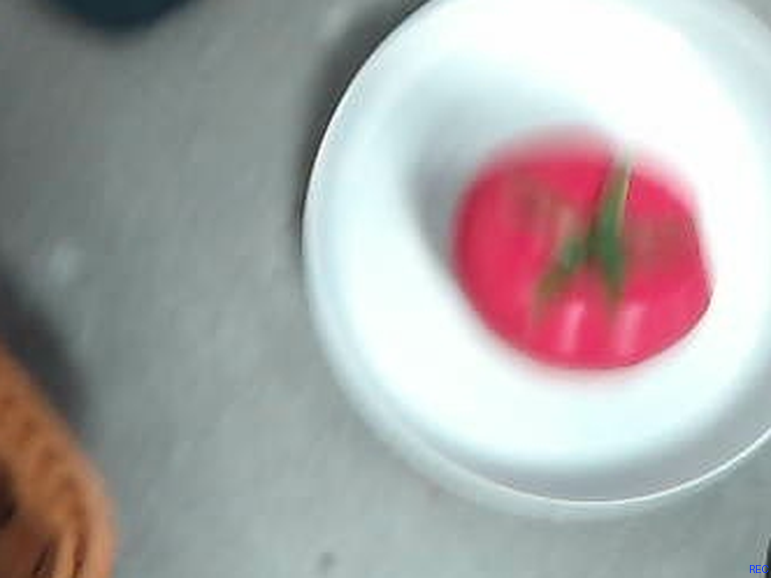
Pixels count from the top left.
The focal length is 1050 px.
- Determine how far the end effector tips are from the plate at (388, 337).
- 9.6 inches
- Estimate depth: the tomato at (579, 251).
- 12.6 inches
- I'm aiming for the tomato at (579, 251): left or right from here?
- Right
